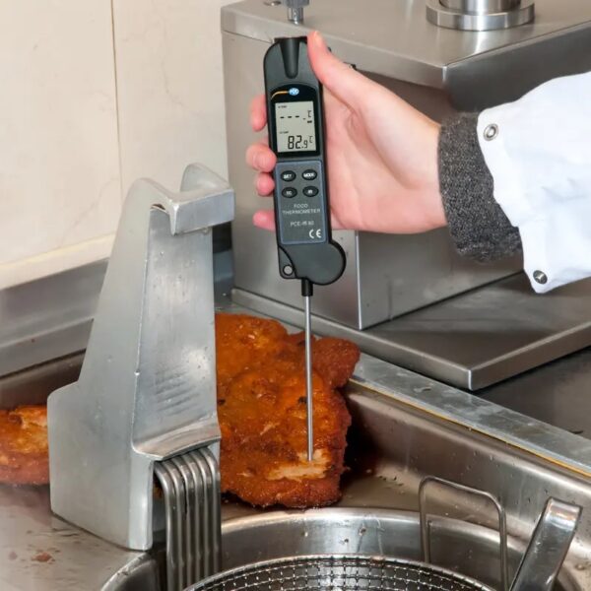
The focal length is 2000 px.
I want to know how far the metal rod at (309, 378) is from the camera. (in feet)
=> Around 4.2 ft.
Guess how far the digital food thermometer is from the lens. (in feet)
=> Around 4.1 ft.
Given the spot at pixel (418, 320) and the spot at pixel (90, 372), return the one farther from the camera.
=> The spot at pixel (418, 320).
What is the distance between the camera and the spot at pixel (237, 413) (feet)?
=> Around 4.3 ft.
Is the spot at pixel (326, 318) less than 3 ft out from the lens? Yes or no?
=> No.
